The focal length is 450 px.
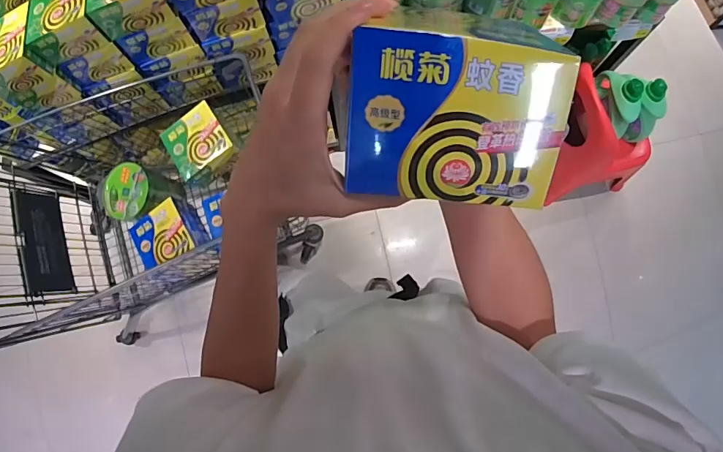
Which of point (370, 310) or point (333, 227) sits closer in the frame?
point (370, 310)

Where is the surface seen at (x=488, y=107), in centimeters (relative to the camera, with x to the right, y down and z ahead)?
(7.4, -6.8, 25.0)

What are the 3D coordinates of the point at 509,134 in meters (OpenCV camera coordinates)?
(0.089, -0.055, 0.258)

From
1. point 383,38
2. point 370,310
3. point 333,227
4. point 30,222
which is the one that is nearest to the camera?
point 383,38

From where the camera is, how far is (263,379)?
40.7cm

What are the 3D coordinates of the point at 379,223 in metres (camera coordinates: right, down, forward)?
(0.063, -0.010, 1.596)

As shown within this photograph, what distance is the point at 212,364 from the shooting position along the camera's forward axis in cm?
38.9

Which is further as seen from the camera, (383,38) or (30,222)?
(30,222)

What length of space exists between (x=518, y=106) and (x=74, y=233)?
1122mm

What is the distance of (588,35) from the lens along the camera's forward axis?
1.266 metres

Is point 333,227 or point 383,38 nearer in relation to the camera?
point 383,38

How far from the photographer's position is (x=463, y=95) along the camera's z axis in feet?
0.806

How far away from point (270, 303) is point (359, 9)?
0.253 metres

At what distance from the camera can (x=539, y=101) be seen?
244 mm

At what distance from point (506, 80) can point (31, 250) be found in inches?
40.93

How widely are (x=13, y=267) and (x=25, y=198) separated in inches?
7.40

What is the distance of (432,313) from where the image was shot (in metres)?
0.471

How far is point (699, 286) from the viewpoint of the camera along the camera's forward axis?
1543 millimetres

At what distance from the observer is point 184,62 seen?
0.832 metres

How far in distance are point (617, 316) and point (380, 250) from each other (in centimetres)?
94.9

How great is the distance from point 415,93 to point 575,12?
98.7cm

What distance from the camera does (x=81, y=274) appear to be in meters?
0.969

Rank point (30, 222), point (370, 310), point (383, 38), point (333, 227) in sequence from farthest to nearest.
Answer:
point (333, 227) → point (30, 222) → point (370, 310) → point (383, 38)
